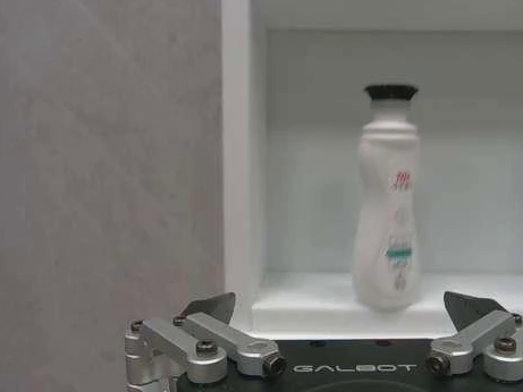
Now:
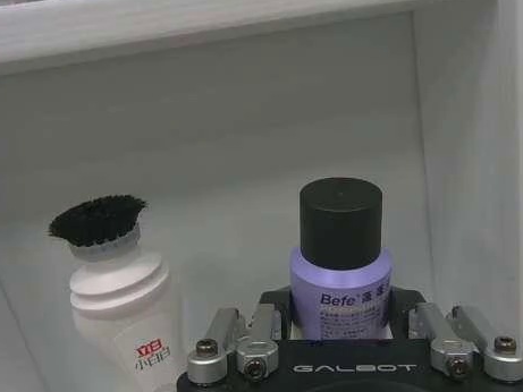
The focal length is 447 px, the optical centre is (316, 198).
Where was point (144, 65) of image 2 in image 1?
[399, 39]
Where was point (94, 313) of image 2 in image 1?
[380, 142]
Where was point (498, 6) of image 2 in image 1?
out of view
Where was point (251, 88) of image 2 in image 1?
[463, 66]
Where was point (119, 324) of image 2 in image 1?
[392, 153]
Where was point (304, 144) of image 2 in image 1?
[491, 112]
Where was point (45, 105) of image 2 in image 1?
[333, 53]
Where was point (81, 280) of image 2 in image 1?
[373, 124]
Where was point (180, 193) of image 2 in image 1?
hidden
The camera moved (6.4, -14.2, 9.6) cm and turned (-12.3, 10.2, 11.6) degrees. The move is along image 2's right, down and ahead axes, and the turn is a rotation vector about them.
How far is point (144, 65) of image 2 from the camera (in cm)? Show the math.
Same point in image 1: (399, 39)
Lens distortion: small
With the camera's turn undone = (399, 39) rotated by (12.3, -10.2, -11.6) degrees = (276, -84)
Parallax in y = -84 - 65 = -149 px
Pixels from centre = -84 - 198 = -282 px
Depth = (focal length · move down - pixels from centre · move ahead) / parallax = (447 · (-14.2) - (-282) · 9.6) / (-149) = (-6347.4 - (-2707.2)) / (-149) = -3640.2 / (-149) = 24.4 cm
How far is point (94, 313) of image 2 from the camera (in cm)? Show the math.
Same point in image 1: (380, 142)
Lens distortion: small
With the camera's turn undone = (380, 142) rotated by (12.3, -10.2, -11.6) degrees = (278, 37)
Parallax in y = 37 - 313 = -276 px
Pixels from centre = 37 - 198 = -161 px
Depth = (focal length · move down - pixels from centre · move ahead) / parallax = (447 · (-14.2) - (-161) · 9.6) / (-276) = (-6347.4 - (-1545.6)) / (-276) = -4801.8 / (-276) = 17.4 cm
